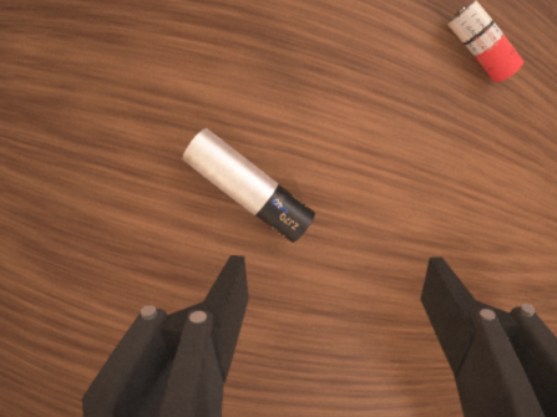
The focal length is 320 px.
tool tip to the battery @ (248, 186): 2.2 inches.
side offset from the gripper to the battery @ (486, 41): Right 3.8 inches.
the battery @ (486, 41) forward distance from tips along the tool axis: 3.3 inches.
